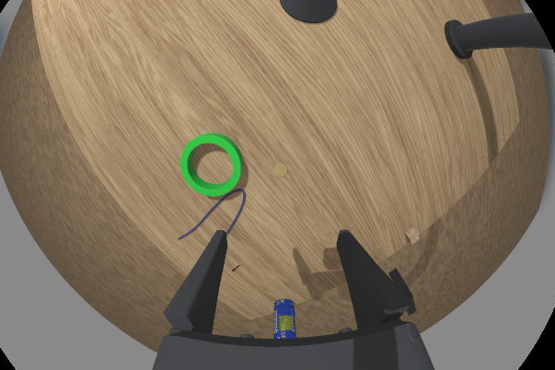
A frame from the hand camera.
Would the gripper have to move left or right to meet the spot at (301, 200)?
Right.
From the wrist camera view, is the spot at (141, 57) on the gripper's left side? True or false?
True.
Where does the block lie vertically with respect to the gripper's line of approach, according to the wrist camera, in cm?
15.5 cm down.
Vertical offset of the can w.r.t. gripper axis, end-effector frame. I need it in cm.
35.4 cm down.
